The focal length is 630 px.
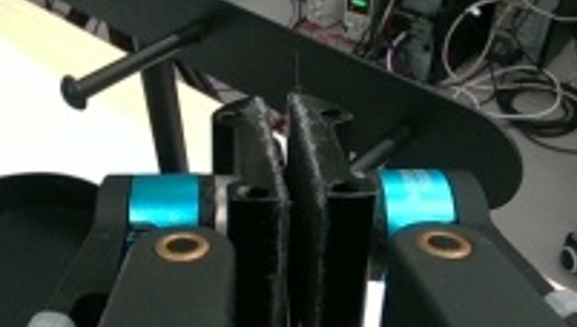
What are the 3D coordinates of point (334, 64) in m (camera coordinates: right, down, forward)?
(0.010, -0.023, 0.145)

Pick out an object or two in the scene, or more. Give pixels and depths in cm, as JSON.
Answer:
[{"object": "peg rack", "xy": [193, 38], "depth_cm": 16.8}]

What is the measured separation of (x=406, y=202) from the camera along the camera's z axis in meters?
0.091

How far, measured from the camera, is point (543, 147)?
1.453 metres

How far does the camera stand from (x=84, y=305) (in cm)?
7.5

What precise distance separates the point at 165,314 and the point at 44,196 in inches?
12.68

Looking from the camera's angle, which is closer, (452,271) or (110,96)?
(452,271)

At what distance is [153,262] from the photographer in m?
0.071

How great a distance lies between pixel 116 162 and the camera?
1.330 feet

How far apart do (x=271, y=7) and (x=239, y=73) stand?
1.823 metres

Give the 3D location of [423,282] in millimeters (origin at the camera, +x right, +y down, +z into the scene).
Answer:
(15, 13, 70)

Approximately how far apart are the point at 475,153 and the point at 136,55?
0.281ft

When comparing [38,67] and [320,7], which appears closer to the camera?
[38,67]

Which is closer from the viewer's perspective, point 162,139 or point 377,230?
point 377,230

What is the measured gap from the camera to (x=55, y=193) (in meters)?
0.354

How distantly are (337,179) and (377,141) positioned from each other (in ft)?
0.176

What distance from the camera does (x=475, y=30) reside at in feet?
5.250

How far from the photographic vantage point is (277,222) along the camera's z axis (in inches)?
3.39
